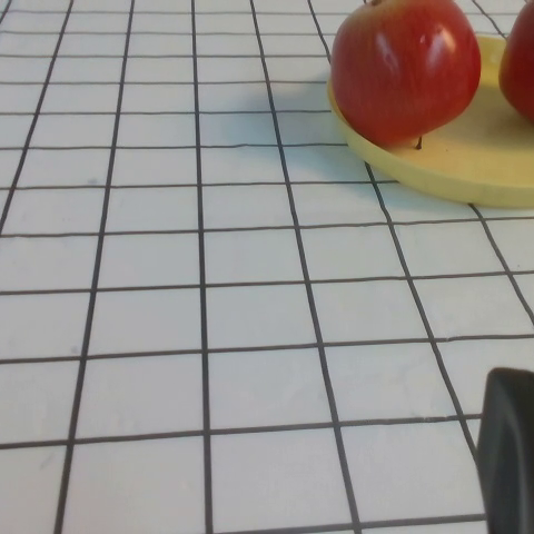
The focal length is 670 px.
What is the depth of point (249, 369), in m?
0.268
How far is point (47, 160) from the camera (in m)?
0.372
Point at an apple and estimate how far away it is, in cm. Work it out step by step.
Pixel: (406, 69)
Edges: (330, 74), (480, 74)
Size in pixels = 480 - 330 = 150 px
Real size ≈ 7.9 cm
Depth = focal length × real size / size in pixels = 670 × 7.9 / 150 = 35.3 cm
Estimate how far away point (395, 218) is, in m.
0.345
